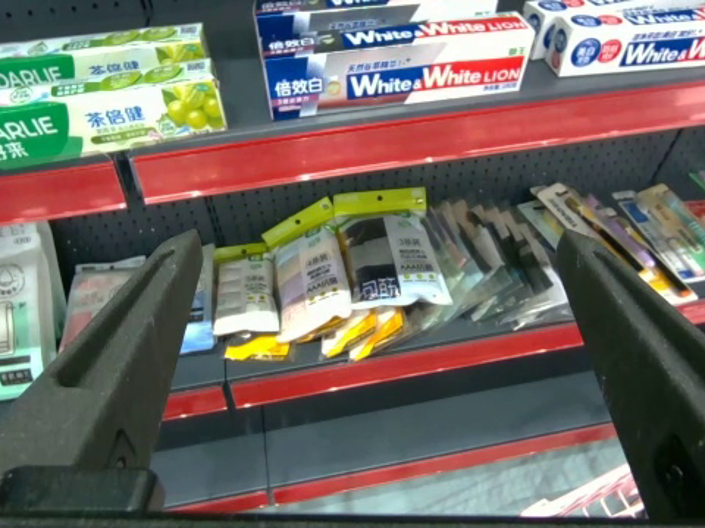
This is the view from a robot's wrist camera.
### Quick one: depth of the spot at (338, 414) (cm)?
102.8 cm.

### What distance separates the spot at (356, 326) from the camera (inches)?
27.1 in.

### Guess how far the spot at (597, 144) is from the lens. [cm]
86.5 cm.

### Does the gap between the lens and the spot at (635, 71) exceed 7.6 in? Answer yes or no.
Yes.

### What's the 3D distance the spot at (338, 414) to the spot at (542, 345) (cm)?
47.7 cm.

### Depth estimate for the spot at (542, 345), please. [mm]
728 mm.

